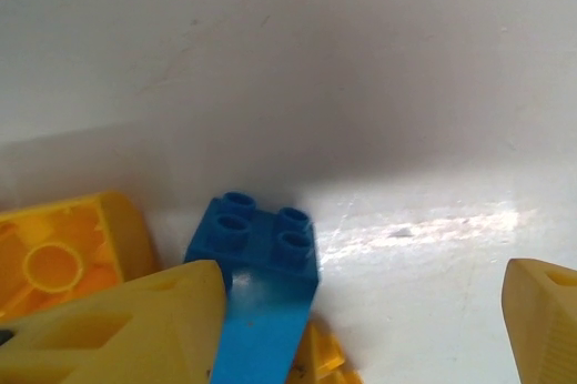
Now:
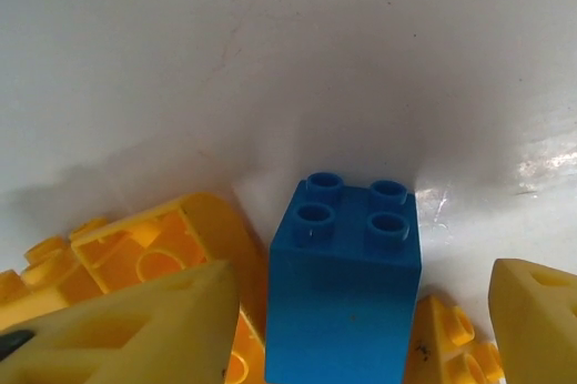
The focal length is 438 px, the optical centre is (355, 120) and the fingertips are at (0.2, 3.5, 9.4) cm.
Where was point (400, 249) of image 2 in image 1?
[303, 264]
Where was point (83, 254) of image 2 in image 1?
out of view
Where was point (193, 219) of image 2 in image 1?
[108, 215]
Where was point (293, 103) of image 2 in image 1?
[223, 124]
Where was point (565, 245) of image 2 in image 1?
[428, 285]
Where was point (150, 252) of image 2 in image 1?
[46, 245]
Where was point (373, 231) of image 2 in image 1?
[283, 245]
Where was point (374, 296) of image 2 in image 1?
[275, 302]
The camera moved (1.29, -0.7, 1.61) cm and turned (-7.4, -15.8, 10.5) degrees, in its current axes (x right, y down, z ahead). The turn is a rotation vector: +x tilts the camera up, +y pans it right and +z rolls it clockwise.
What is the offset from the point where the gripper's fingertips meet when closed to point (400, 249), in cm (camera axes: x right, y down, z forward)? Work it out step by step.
In image 1: (303, 264)
Lens distortion: small
Corrected for the turn = (303, 264) rotated by (7.4, 15.8, -10.5) degrees = (445, 201)
Disparity in y = 201 - 249 = -48 px
Pixels from centre = 201 - 120 = 81 px
Depth = (focal length * move down - pixels from centre * move ahead) / disparity = (438 * (-0.7) - 81 * 1.61) / (-48) = (-306.6 - 130.41) / (-48) = -437.01 / (-48) = 9.1 cm
Right of the camera = (x - centre x) * depth / focal length = (400 - 355) * 9.1 / 438 = 0.9 cm
Down from the camera = (y - centre y) * depth / focal length = (249 - 120) * 9.1 / 438 = 2.7 cm
Offset = (right, down, depth) - fingertips = (0.9, 2.7, 9.1) - (0.2, 3.5, 9.4) = (0.7, -0.8, -0.3) cm
Would closing now pinch that exact spot? yes
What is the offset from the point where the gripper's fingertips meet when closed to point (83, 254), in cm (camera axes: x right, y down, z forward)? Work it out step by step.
In image 1: out of view, so can't triangulate
Depth by eye ≈ 10.1 cm
Right of the camera = (x - centre x) * depth / focal length = (83 - 355) * 10.1 / 438 = -6.3 cm
Down from the camera = (y - centre y) * depth / focal length = (254 - 120) * 10.1 / 438 = 3.1 cm
Offset = (right, down, depth) - fingertips = (-6.3, 3.1, 10.1) - (0.2, 3.5, 9.4) = (-6.5, -0.4, 0.7) cm
Would closing now pinch that exact spot? no
